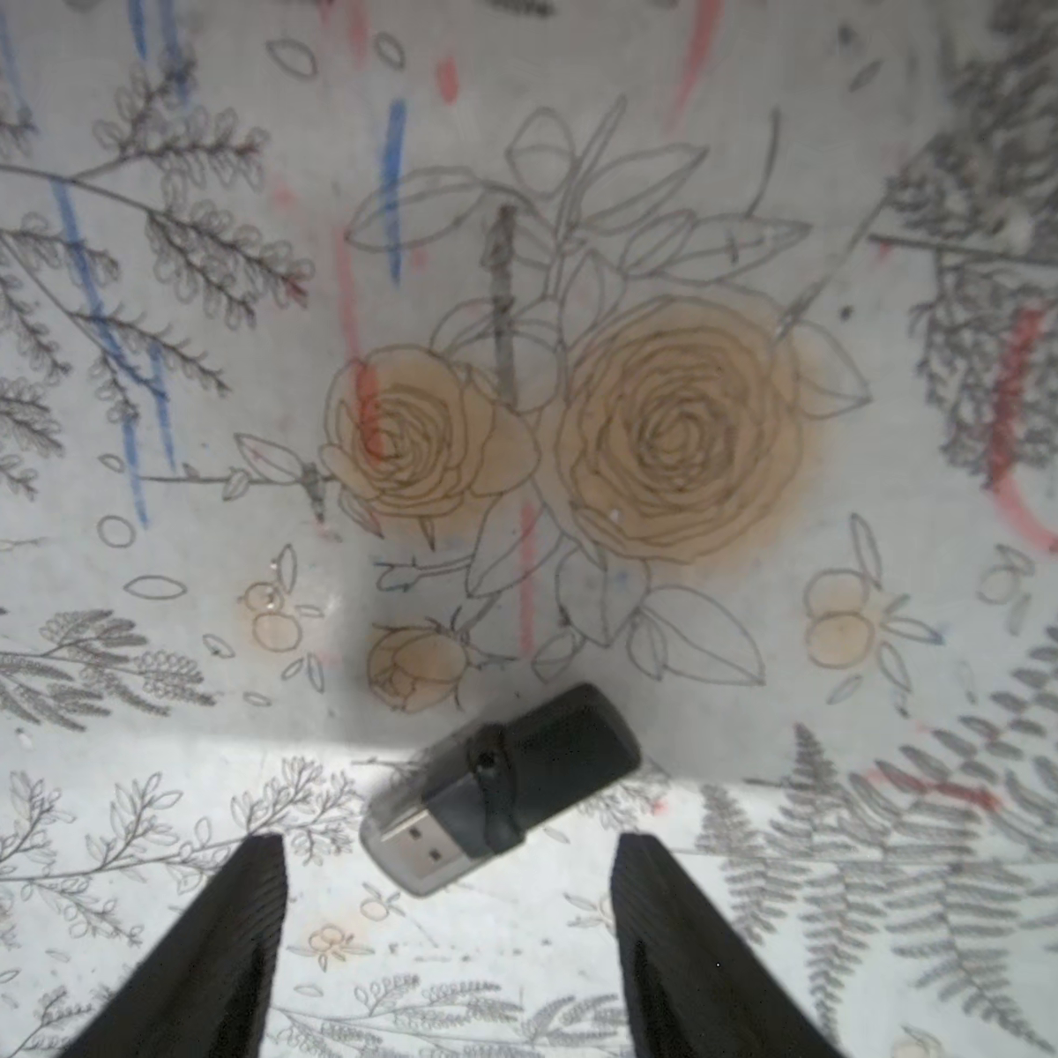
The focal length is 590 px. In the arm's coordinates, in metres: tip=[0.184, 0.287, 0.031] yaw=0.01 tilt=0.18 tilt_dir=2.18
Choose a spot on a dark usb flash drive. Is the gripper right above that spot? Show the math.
Dark usb flash drive: pixel (530, 765)
Going straight down, the gripper lands at: (460, 802)
Offset right in the image ≈ 0.012 m
Offset up in the image ≈ 0.009 m
Image right, in the arm's axes = (cos(yaw), sin(yaw)) = (cos(0.01), sin(0.01)) = (1.000, 0.010)
Image up, in the arm's axes = (-sin(yaw), cos(yaw)) = (-0.010, 1.000)
Move = offset right * image right + offset up * image up = 0.012 * (1.000, 0.010) + 0.009 * (-0.010, 1.000) = (0.012, 0.009) m
Goal = tip + move = (0.184, 0.287) + (0.012, 0.009) = (0.196, 0.296) m
Length of the move = sqrt(0.012^2 + 0.009^2) = 0.015 m
Lined up (within 0.02 m)? 0.015 < 0.02, so yes
